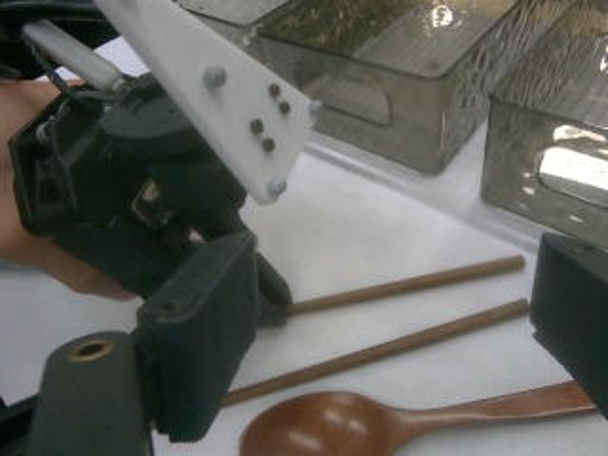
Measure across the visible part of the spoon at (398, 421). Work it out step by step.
True size ~ 13.9 cm
Edges: (248, 427), (565, 415)
Size in pixels = sqrt((565 - 248)**2 + (427 - 415)**2) = 317 px
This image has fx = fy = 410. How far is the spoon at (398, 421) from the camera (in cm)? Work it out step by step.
Depth = focal length * true size / size in pixels = 410 * 13.9 / 317 = 18.0 cm
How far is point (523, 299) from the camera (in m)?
0.22
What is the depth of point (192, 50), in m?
0.12
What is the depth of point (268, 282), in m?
0.22
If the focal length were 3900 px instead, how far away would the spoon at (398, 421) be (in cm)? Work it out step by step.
Depth = focal length * true size / size in pixels = 3900 * 13.9 / 317 = 171.0 cm
